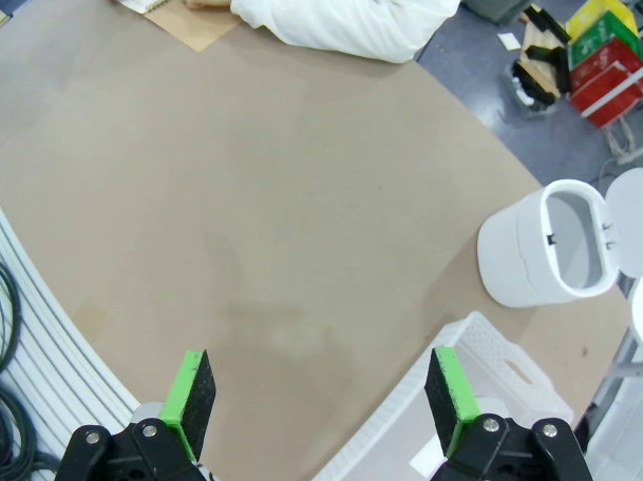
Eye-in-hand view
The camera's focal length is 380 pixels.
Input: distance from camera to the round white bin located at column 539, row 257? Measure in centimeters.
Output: 35.5
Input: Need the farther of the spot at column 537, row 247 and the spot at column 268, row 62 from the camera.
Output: spot at column 268, row 62
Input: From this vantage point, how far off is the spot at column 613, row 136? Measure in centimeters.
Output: 176.0
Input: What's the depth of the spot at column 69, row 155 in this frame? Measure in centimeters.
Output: 42.6
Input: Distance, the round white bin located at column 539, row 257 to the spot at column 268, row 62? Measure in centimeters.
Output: 42.6
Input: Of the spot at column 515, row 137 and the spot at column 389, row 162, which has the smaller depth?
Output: spot at column 389, row 162
